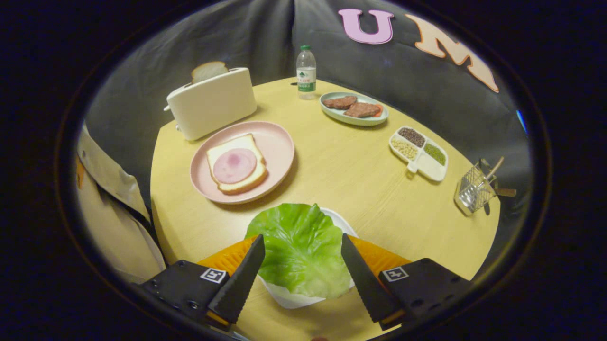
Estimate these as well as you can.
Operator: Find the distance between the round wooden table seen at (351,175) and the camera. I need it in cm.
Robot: 27.4
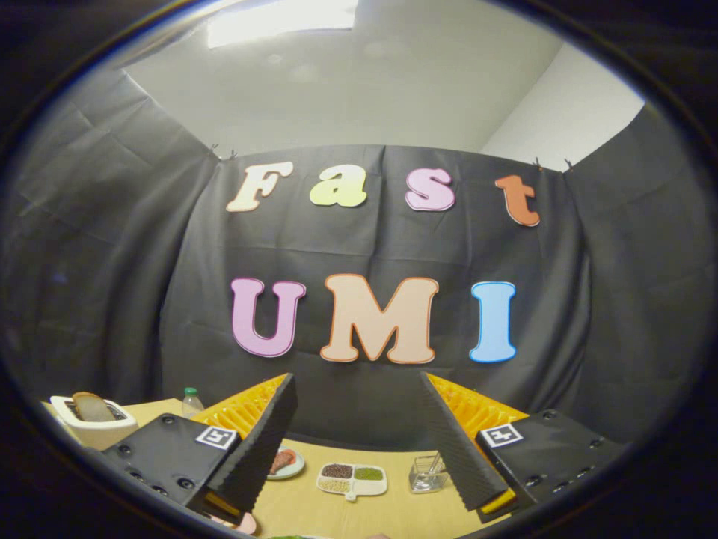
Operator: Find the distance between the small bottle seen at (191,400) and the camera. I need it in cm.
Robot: 40.1
